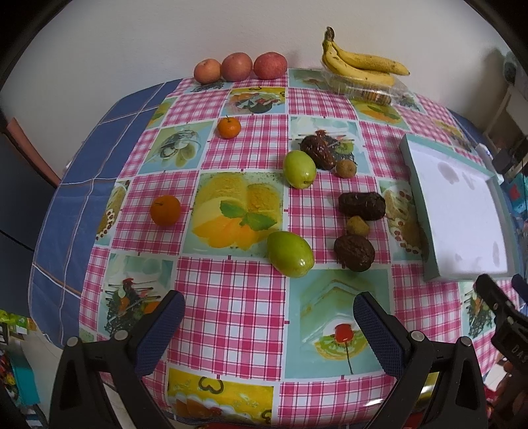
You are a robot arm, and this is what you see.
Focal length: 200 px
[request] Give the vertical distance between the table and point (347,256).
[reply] About 0.8 inches
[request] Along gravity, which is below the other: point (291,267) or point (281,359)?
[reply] Point (281,359)
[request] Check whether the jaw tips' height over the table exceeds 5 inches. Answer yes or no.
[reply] No
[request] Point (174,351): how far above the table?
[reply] About 0.0 inches
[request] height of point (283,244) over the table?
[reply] About 1.2 inches
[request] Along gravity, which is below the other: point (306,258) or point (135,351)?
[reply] Point (306,258)
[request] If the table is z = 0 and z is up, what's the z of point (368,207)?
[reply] About 1.1 inches
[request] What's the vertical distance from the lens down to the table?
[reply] About 8.0 inches
